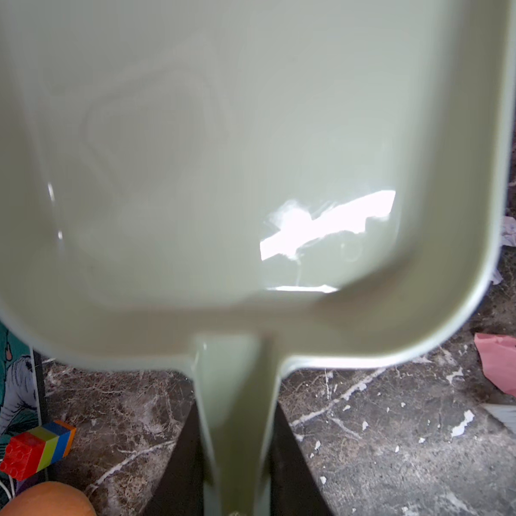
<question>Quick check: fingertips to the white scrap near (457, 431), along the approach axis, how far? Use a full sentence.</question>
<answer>The along-axis distance from the fingertips to the white scrap near (457, 431) works out to 4.8 inches.</answer>
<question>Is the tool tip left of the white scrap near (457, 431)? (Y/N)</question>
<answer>Y</answer>
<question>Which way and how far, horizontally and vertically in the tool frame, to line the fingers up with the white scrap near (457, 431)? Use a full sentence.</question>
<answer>The in-plane displacement from the gripper axis to the white scrap near (457, 431) amounts to 9.0 inches right and 7.9 inches down.</answer>
